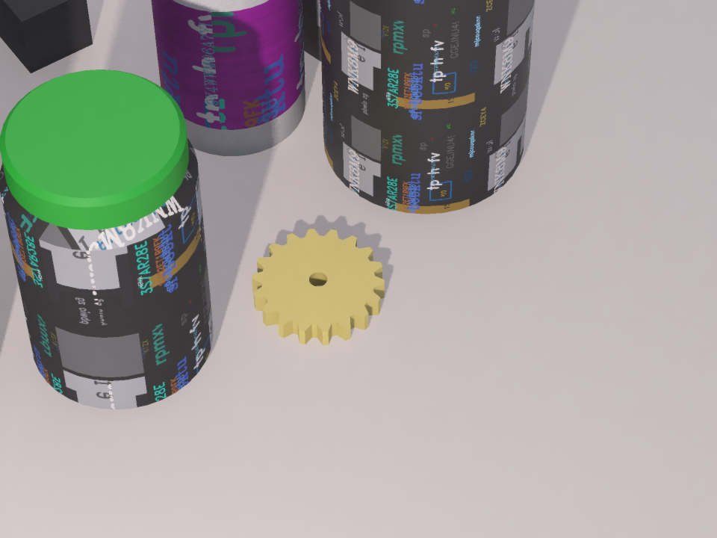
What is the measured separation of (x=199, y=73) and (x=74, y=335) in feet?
0.421

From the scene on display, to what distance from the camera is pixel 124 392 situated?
29.73 inches

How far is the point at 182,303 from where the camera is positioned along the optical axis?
2.416 feet

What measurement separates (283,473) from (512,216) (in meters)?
0.142

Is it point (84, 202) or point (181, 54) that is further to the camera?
point (181, 54)

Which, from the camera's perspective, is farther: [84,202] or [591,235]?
[591,235]

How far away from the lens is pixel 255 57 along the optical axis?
2.645ft

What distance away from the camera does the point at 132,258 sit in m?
0.703

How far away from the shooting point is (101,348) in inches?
28.96

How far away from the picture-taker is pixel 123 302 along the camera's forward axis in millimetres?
718

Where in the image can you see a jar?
(107,237)

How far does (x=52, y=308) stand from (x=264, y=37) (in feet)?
0.458

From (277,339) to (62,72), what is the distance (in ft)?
0.525

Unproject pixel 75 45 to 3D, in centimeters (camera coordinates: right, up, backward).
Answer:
(-11.3, 8.9, -87.8)

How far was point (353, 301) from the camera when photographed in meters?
0.790

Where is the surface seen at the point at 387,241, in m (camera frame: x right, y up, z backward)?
(0.011, 0.010, -0.817)

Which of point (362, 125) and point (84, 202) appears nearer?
point (84, 202)

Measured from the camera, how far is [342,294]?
792 millimetres
